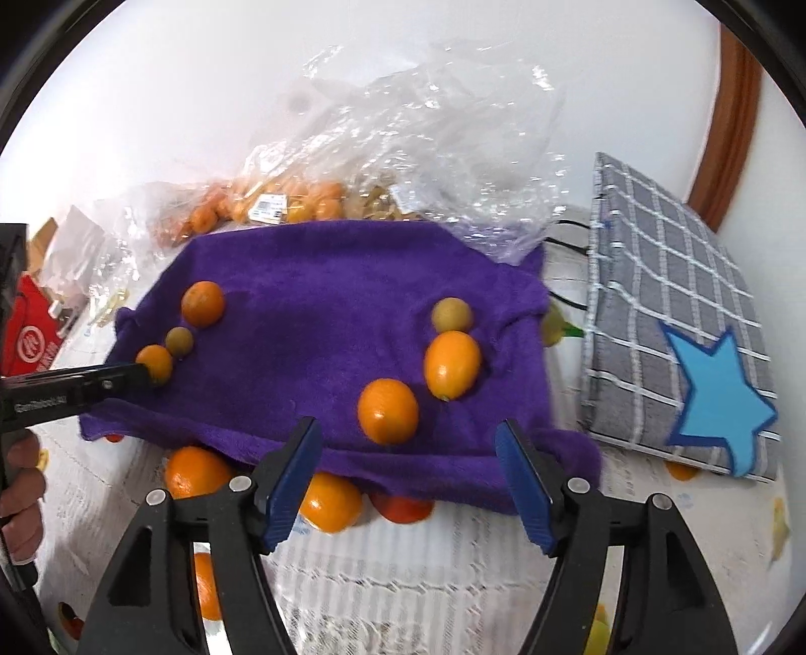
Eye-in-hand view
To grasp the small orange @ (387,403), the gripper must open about 32 mm.
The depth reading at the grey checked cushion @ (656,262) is 216 mm.
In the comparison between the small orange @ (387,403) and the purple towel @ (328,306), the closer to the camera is the small orange.
